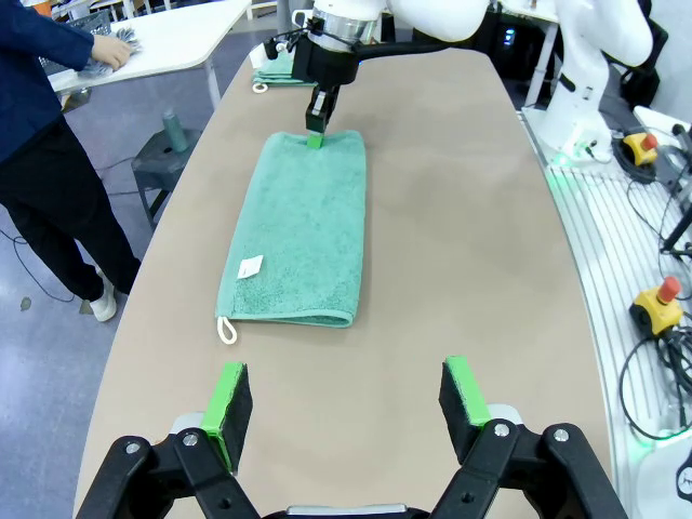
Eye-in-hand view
| depth of point (103, 364) | 131.8 cm |
| viewer distance to point (515, 220) | 53.0 cm |
| nearest pick (point (18, 183), point (199, 83)) | Point (18, 183) |
| nearer of point (386, 317) and point (257, 449) | Point (257, 449) |
